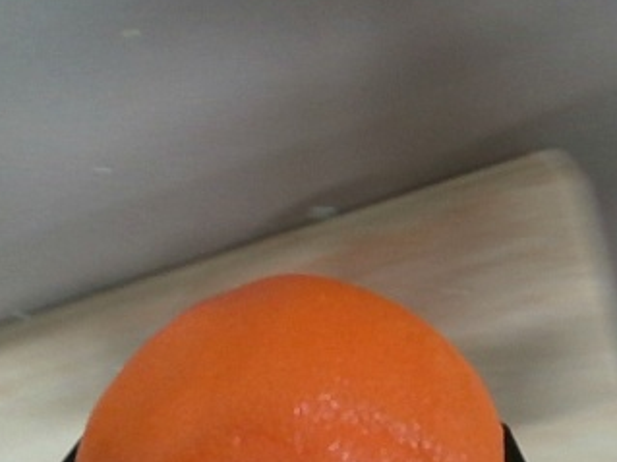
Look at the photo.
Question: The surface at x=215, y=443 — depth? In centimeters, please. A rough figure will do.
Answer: Depth: 11 cm.

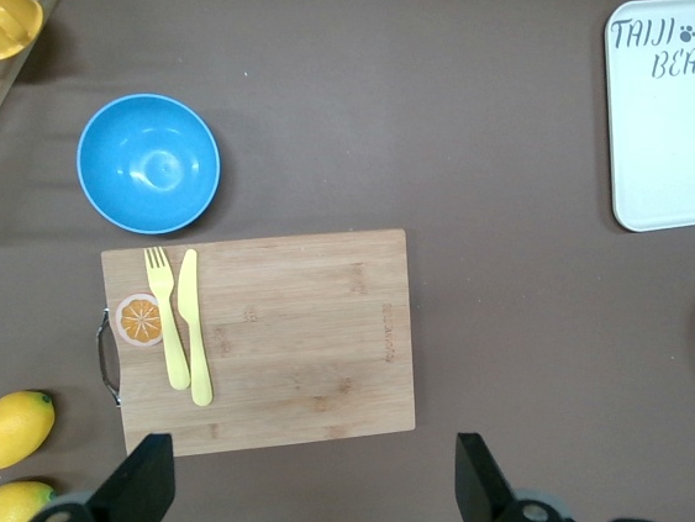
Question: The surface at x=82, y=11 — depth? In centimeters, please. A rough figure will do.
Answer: Depth: 49 cm.

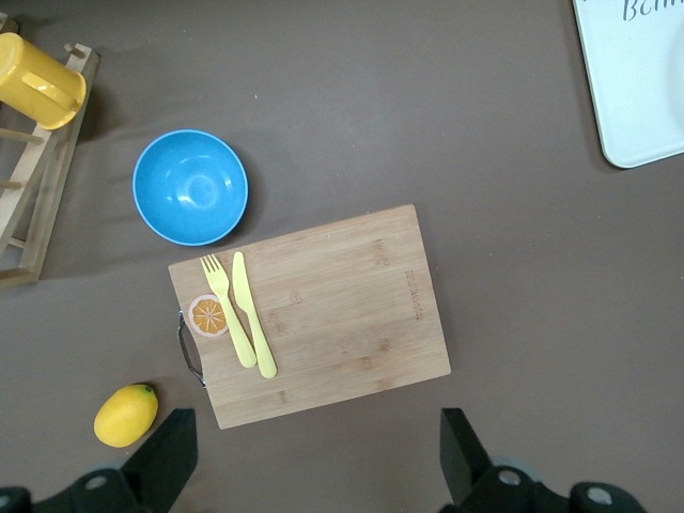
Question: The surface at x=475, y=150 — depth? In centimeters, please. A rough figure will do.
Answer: Depth: 54 cm.

